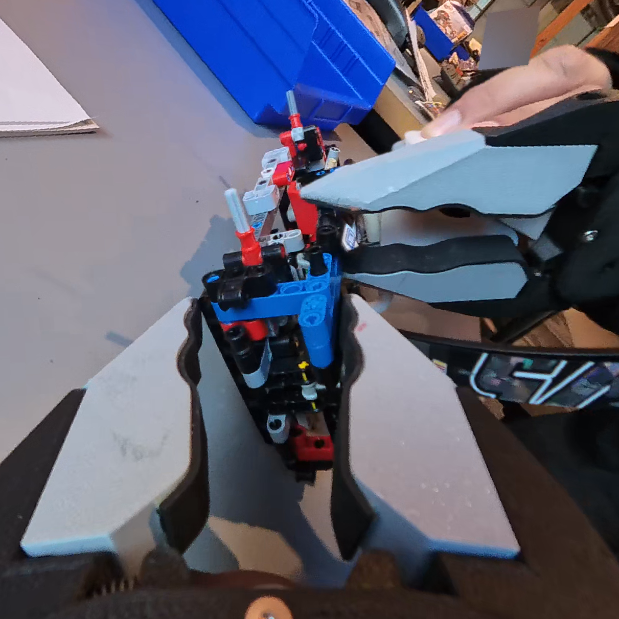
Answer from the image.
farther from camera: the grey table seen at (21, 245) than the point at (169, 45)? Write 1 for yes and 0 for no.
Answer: 0
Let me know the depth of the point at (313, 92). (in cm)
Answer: 41.2 centimetres
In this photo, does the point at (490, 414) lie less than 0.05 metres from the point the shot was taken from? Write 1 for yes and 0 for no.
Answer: 0
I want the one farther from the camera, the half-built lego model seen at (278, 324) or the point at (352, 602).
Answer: The half-built lego model seen at (278, 324)
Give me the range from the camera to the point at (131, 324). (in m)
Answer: 0.184 metres
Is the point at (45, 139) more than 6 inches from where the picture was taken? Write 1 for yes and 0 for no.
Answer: 1
